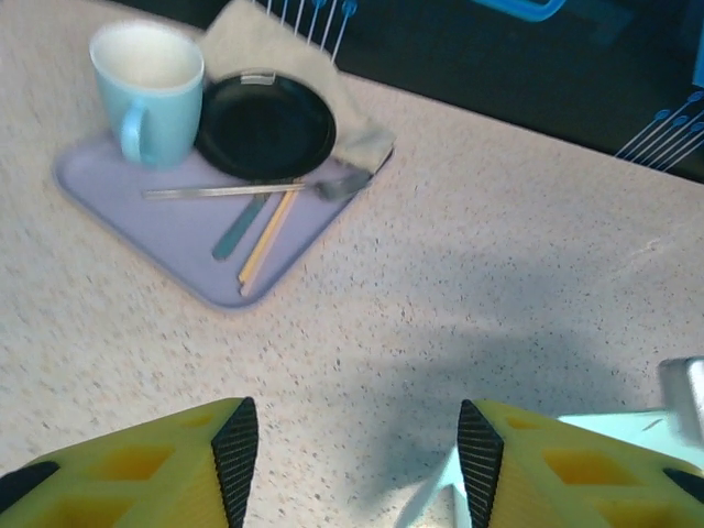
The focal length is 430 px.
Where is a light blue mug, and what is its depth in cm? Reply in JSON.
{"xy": [150, 68], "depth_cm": 35.8}
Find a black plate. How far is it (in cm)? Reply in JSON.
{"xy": [267, 131], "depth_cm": 45.5}
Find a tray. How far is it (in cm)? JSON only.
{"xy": [174, 233], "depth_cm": 38.1}
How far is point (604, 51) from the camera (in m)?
0.560
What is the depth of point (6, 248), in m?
0.334
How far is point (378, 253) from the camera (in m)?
0.448
